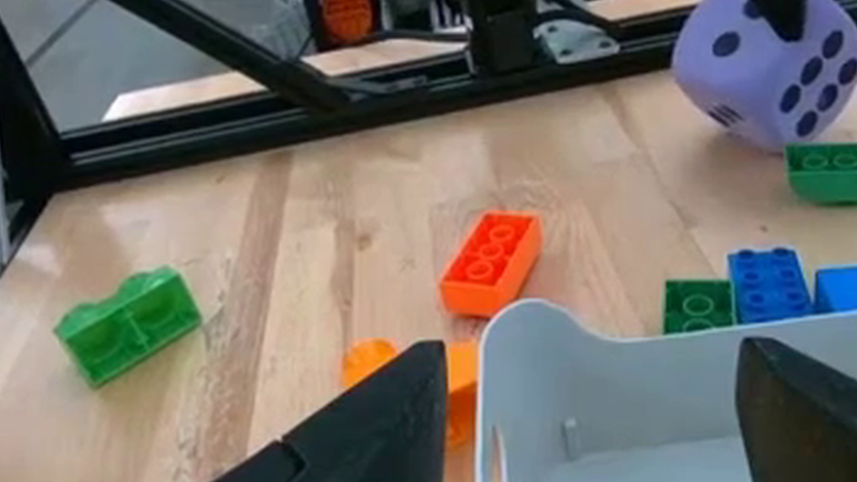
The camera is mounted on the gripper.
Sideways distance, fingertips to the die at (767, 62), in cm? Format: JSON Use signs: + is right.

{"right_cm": 12.5}

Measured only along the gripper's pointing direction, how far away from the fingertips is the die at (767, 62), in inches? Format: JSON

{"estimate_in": 13.1}

